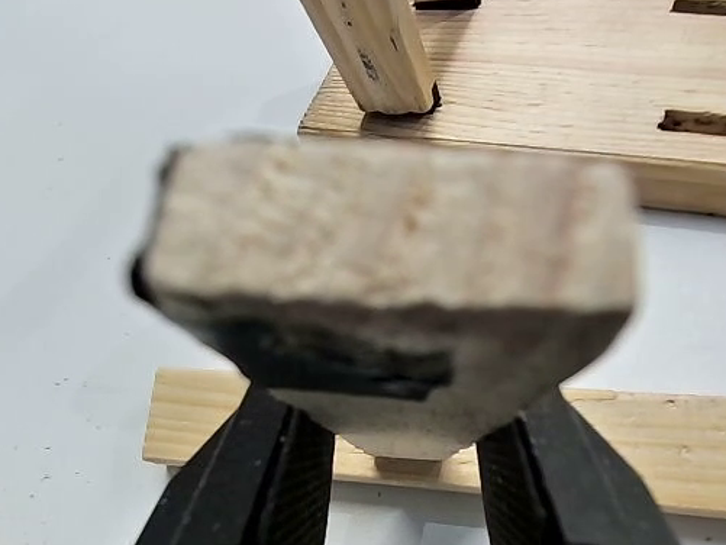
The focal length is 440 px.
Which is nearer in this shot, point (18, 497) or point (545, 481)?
point (545, 481)

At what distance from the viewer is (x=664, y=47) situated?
211 millimetres

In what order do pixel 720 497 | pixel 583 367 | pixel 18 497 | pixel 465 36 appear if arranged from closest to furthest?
1. pixel 583 367
2. pixel 720 497
3. pixel 18 497
4. pixel 465 36

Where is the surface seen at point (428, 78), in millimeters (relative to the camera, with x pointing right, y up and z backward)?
(30, 87, -209)

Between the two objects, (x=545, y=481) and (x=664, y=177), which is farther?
(x=664, y=177)

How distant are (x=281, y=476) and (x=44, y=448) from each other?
0.18 meters

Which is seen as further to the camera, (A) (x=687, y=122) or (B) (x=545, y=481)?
(A) (x=687, y=122)

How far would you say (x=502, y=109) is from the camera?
21.0 centimetres

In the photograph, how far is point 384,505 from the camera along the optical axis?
13.6 cm

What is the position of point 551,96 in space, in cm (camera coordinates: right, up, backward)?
(8.6, 8.0, -20.7)

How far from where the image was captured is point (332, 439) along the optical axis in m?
0.08

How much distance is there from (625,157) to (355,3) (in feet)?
0.40

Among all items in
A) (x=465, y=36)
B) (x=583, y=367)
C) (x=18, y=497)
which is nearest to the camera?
(x=583, y=367)

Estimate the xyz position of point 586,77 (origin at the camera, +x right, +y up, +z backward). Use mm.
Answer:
(103, 89, -209)

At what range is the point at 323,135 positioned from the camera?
0.754 ft

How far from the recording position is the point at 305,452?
6.8 cm

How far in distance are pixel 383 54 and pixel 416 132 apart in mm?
35

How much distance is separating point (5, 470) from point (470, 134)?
0.796 ft

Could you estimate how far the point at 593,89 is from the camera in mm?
204

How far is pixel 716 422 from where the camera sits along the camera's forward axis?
12.2 centimetres

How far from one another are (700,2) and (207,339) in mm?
293

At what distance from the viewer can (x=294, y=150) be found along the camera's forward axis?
0.04 metres

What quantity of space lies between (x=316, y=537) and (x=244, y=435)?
0.02 meters
